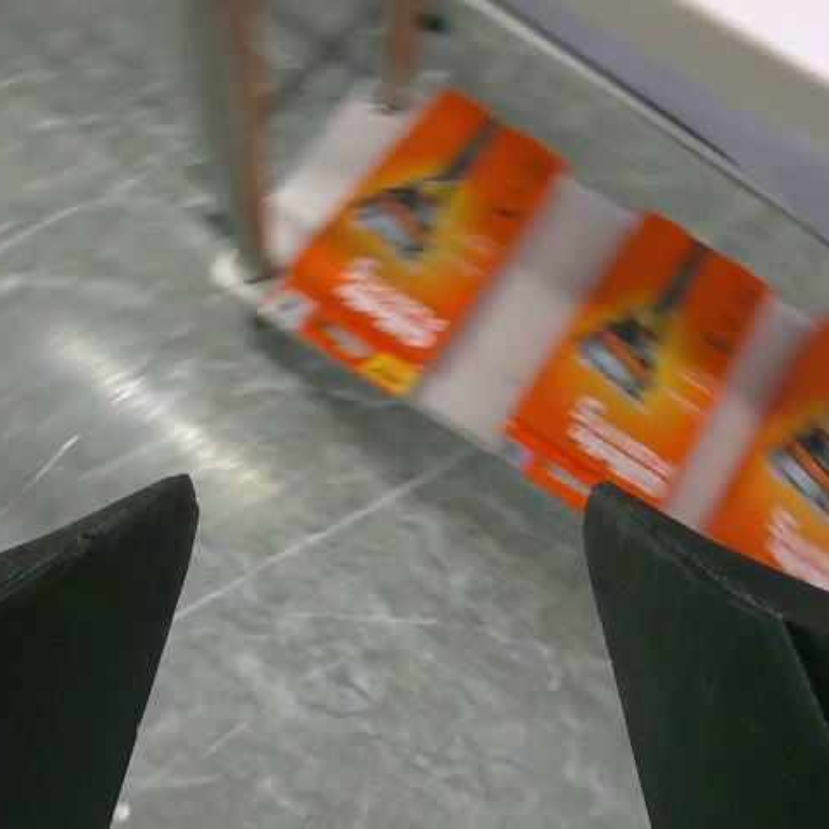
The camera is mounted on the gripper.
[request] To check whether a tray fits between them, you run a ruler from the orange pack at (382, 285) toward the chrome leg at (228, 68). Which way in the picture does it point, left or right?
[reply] left
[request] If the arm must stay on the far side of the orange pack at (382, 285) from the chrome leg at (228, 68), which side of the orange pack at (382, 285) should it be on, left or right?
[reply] right
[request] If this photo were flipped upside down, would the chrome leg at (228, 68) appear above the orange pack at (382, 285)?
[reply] no
